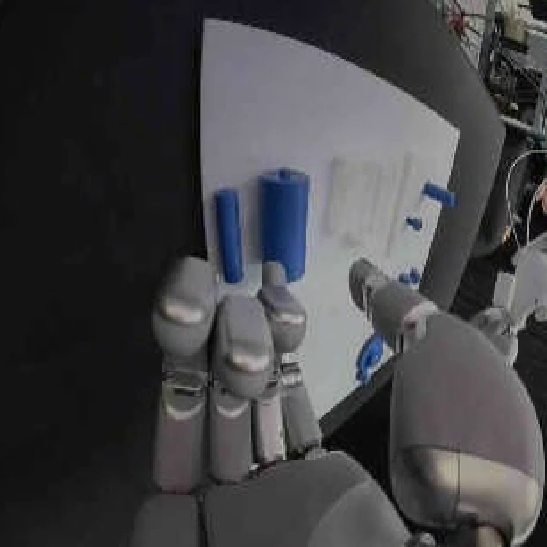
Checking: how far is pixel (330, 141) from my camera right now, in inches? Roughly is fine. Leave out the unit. 7
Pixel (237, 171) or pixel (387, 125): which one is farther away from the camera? pixel (387, 125)
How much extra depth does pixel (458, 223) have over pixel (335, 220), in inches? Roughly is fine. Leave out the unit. 8
